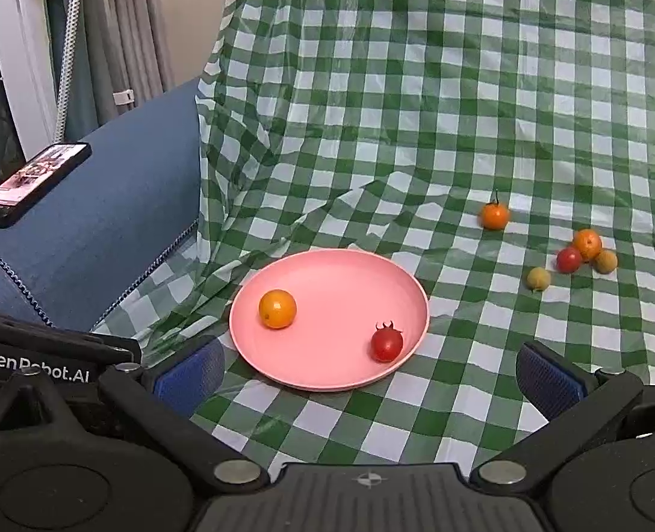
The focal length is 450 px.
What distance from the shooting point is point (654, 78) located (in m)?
0.525

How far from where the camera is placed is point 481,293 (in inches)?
18.80

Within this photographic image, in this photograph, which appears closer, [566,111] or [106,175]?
[106,175]

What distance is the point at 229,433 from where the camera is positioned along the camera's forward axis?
368 millimetres

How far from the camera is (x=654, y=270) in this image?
46.2cm

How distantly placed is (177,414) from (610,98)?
2.368 ft

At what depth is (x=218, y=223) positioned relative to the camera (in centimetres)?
55.1

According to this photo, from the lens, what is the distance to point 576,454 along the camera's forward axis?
60mm

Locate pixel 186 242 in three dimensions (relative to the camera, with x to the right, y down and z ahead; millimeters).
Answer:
(-181, -28, 555)

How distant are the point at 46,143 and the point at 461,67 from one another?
1072 millimetres

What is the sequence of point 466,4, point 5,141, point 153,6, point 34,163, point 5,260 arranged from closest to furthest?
point 5,260 < point 34,163 < point 466,4 < point 153,6 < point 5,141

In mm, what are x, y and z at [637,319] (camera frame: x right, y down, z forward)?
(338, 65, 408)

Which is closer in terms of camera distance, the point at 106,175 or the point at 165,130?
the point at 106,175

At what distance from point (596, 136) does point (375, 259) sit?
393 mm

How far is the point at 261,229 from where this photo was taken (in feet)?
1.968

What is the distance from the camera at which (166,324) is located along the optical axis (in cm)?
44.8

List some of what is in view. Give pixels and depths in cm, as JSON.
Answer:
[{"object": "wrinkled cloth", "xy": [496, 74], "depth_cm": 61.6}]

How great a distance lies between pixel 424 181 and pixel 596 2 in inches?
16.76
